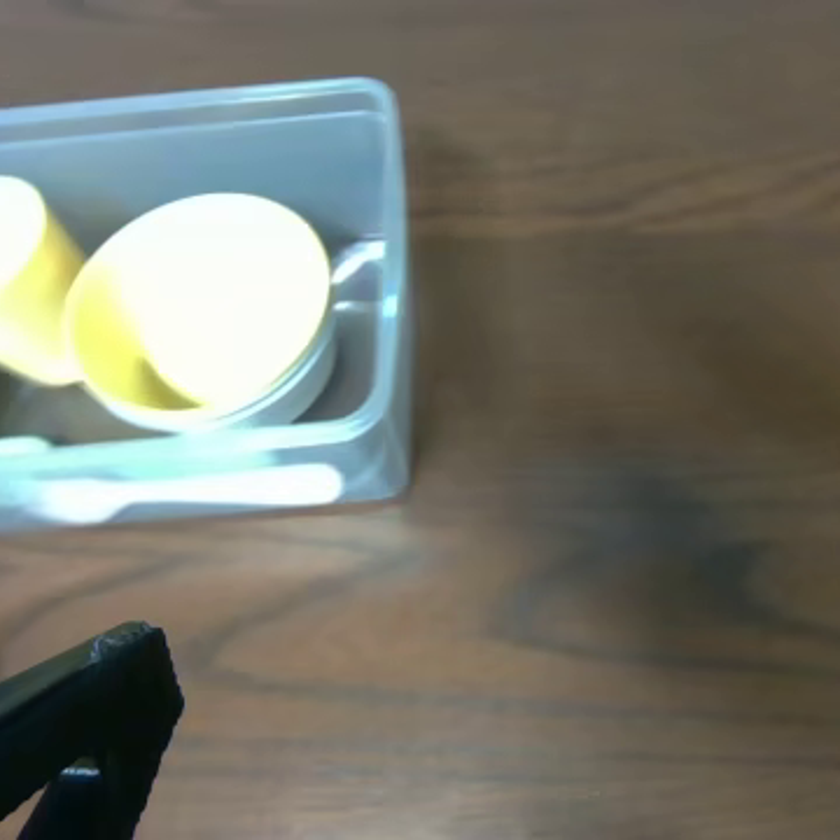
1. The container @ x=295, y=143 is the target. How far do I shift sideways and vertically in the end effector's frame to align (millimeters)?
113 mm left, 40 mm up
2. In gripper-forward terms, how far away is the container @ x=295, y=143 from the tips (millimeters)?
313 mm
